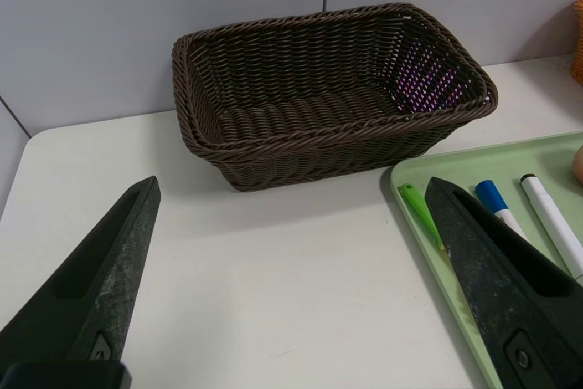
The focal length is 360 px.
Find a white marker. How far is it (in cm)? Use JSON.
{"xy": [577, 261], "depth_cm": 30.9}
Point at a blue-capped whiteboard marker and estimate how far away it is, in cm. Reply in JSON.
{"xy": [486, 192], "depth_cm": 36.1}
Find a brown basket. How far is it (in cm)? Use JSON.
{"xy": [321, 95], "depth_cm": 47.7}
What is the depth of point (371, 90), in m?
0.47
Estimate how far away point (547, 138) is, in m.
0.40
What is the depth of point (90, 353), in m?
0.07
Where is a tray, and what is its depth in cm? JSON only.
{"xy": [541, 157], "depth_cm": 39.8}
